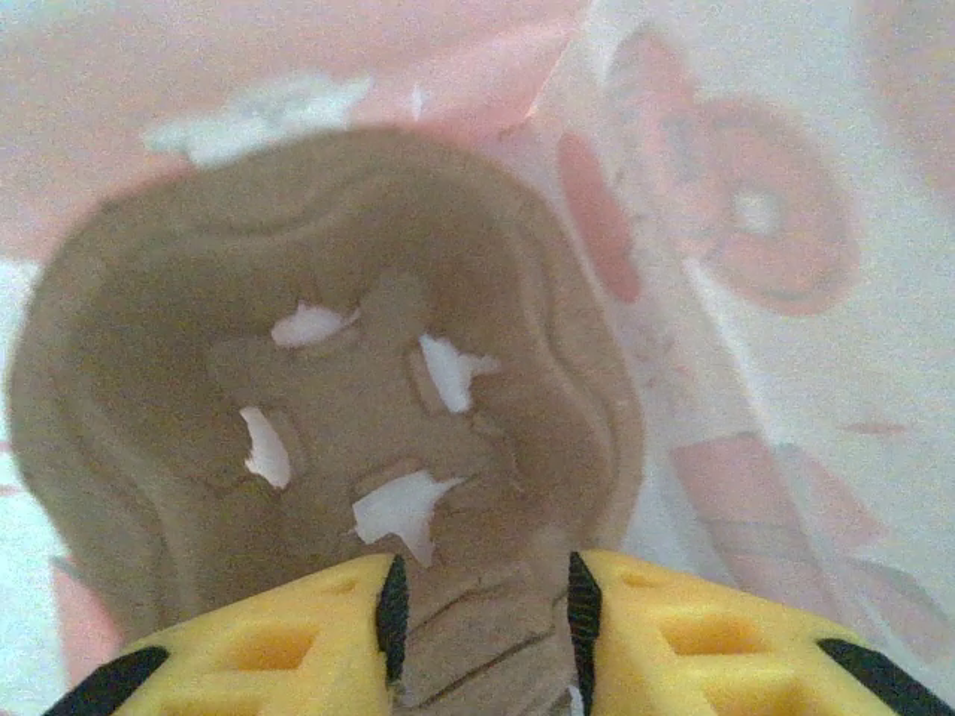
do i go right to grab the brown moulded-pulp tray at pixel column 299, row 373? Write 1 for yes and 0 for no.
0
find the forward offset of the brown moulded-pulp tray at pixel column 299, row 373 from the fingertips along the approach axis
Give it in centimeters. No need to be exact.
~8 centimeters
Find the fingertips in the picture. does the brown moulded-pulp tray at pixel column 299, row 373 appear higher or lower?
higher
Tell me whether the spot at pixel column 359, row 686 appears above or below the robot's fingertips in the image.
below
